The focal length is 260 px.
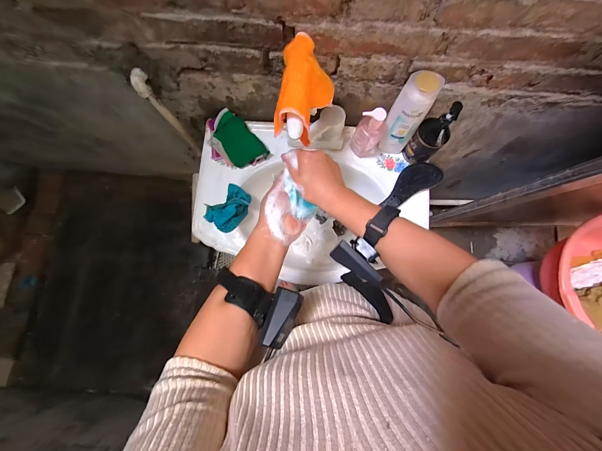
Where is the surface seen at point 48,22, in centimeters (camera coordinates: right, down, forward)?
(-46.0, -37.0, 47.5)

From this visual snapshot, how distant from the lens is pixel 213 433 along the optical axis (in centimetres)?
21.0

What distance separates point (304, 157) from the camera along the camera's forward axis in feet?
1.285

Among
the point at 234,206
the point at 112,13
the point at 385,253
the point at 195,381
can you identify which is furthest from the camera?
the point at 234,206

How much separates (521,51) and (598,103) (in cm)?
26.7

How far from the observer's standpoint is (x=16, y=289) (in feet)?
4.471

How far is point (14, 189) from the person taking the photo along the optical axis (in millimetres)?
1413

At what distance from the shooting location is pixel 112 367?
131.9cm

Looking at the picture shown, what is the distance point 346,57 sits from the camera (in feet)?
1.585

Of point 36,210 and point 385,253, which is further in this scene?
point 36,210

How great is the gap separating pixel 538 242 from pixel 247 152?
1.533 m

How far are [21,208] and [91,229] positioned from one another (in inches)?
15.43

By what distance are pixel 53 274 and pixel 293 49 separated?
1775mm

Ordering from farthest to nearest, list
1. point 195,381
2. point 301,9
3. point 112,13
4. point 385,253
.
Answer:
point 112,13, point 301,9, point 385,253, point 195,381

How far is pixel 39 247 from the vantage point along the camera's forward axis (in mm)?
1443

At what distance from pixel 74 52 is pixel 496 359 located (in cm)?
85.0

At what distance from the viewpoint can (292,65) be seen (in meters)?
0.381

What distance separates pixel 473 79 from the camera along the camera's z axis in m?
0.503

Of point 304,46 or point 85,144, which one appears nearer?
point 304,46

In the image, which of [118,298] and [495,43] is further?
[118,298]

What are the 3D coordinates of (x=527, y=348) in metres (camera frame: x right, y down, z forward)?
(0.164, 0.089, 0.188)

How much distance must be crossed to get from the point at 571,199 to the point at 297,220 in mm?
1715

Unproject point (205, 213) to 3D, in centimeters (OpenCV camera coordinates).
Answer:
(-23.8, -2.9, 64.8)
